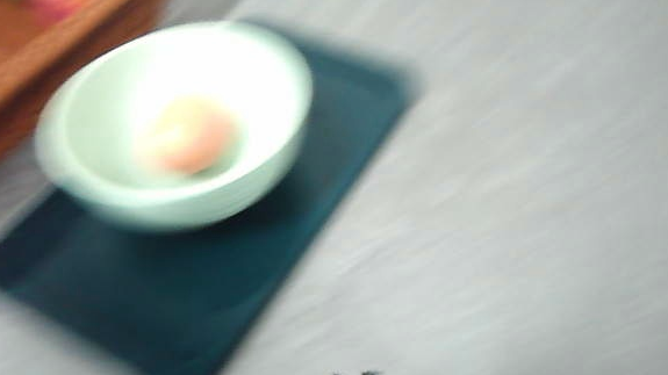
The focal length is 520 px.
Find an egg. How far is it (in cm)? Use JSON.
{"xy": [191, 134], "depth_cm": 31.0}
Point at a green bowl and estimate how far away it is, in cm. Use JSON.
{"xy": [234, 63], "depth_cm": 32.1}
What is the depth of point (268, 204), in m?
0.323
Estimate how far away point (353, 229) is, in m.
0.317
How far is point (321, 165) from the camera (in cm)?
34.0
